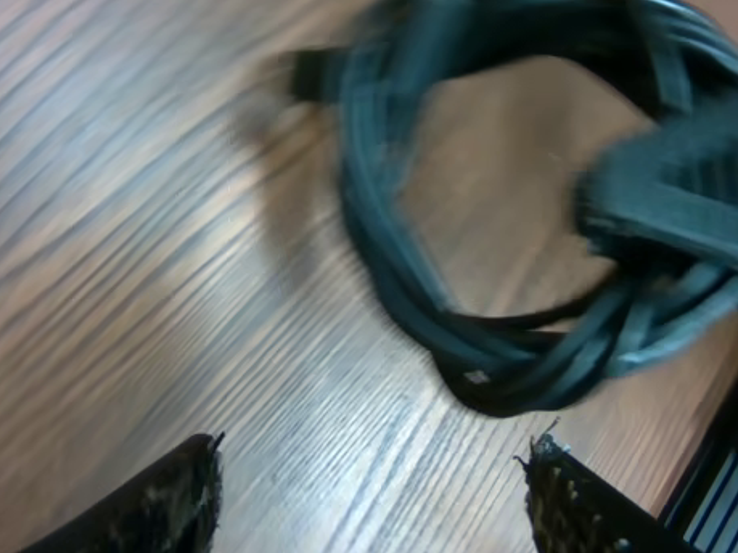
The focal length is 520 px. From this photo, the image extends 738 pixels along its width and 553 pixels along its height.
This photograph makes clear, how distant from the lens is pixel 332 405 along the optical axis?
0.236 meters

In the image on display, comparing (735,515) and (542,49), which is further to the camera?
(735,515)

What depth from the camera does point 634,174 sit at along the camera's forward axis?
0.111m

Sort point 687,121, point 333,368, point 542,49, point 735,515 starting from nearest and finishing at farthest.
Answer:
point 687,121, point 542,49, point 333,368, point 735,515

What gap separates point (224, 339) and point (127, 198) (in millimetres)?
66

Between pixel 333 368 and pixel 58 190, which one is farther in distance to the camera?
pixel 333 368

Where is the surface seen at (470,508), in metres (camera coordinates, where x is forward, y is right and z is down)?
(0.272, 0.053, 0.123)

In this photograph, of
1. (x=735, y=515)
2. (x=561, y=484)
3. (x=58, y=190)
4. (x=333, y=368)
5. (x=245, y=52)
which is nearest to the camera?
(x=561, y=484)

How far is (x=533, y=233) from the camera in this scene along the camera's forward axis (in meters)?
0.279

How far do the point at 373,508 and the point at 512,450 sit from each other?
84mm

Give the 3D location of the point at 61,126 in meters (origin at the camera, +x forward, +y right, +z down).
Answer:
(0.188, -0.109, -0.053)

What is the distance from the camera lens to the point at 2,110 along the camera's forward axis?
0.591 ft

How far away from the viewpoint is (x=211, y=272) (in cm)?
21.2

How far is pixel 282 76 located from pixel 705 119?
161 mm

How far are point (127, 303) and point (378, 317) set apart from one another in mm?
106

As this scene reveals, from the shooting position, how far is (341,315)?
0.236 m

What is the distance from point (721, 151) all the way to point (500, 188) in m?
0.161

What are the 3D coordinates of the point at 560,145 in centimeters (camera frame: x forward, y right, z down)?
(28.3, 10.5, -7.2)

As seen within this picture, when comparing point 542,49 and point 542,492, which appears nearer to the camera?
point 542,492

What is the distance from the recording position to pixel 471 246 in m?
0.263

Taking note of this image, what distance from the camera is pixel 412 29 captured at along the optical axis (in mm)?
124

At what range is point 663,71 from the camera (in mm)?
118
